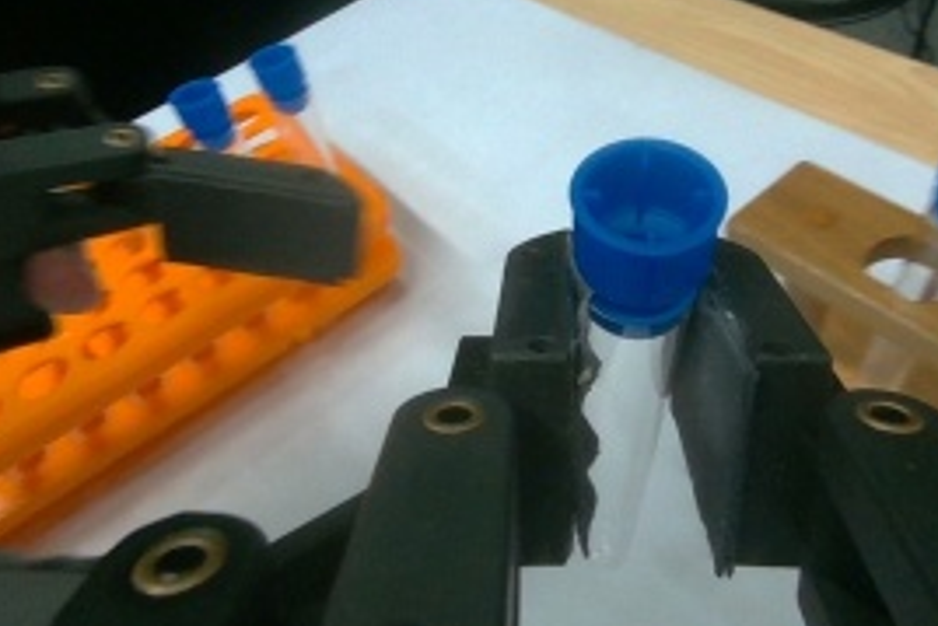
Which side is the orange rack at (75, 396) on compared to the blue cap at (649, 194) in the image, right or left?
left
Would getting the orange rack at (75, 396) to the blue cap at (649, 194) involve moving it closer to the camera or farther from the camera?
closer
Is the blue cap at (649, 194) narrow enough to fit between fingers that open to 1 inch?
yes
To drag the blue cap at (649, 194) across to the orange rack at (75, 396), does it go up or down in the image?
down
